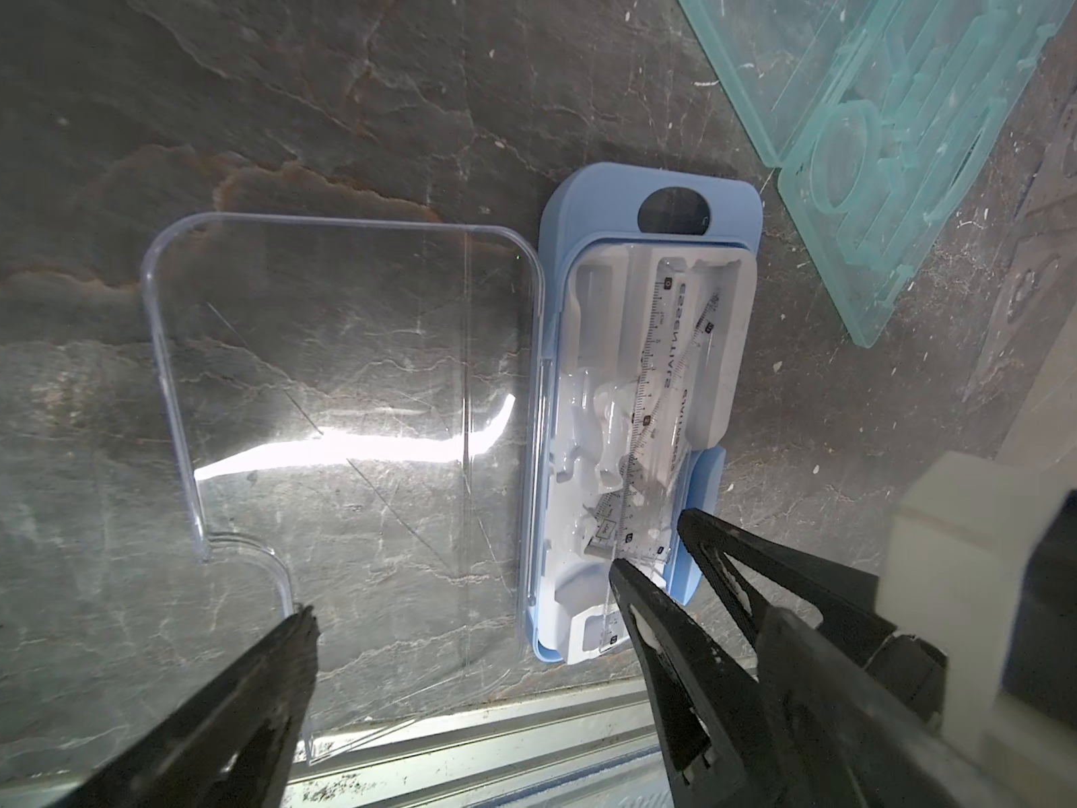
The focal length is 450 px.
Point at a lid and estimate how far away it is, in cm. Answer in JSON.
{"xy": [344, 334], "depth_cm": 13.3}
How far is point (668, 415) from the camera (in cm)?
18.9
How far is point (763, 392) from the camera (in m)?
0.255
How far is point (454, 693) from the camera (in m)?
0.200
